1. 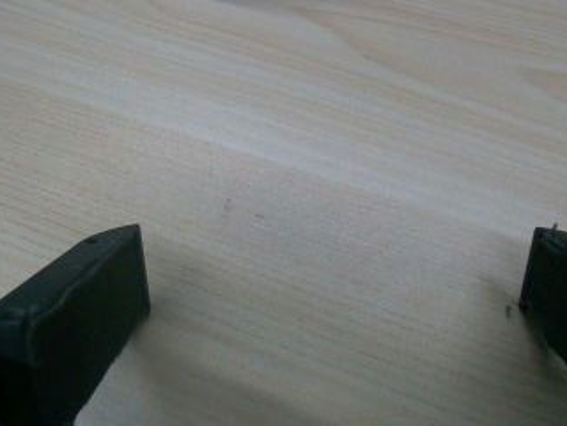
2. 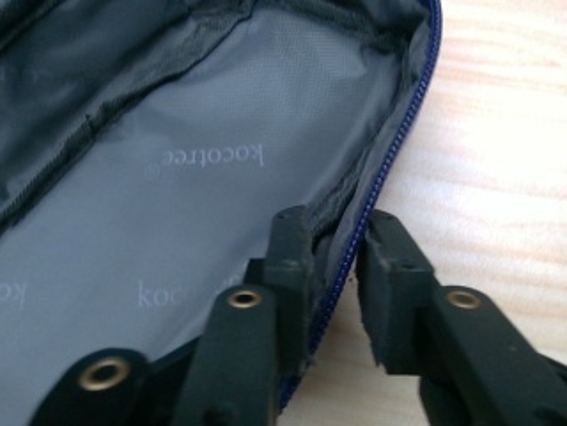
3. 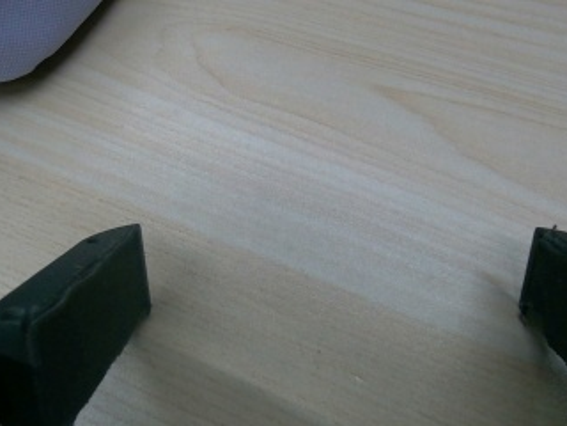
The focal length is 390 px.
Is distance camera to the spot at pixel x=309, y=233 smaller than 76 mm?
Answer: No
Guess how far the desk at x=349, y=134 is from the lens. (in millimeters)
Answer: 121 mm
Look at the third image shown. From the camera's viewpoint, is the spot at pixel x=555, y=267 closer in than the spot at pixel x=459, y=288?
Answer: Yes
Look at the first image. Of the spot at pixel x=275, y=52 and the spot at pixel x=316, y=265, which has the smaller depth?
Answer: The spot at pixel x=316, y=265
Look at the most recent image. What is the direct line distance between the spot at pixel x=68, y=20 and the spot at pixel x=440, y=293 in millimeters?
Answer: 145 mm
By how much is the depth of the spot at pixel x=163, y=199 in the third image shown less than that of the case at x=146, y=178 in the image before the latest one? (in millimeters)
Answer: 31 mm
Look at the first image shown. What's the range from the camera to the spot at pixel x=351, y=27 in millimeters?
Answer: 144 mm
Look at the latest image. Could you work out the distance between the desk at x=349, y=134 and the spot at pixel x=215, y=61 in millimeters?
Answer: 56 mm
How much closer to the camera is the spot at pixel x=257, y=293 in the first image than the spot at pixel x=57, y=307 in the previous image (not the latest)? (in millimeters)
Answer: 26 mm
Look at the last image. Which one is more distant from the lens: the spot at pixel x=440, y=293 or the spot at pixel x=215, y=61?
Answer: The spot at pixel x=215, y=61
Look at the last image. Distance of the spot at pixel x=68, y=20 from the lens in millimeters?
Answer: 131 mm
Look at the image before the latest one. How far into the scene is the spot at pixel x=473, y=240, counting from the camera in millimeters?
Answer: 127 mm
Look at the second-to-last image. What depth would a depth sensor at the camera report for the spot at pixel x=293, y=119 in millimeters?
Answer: 143 mm
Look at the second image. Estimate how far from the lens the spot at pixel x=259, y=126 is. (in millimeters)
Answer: 145 mm
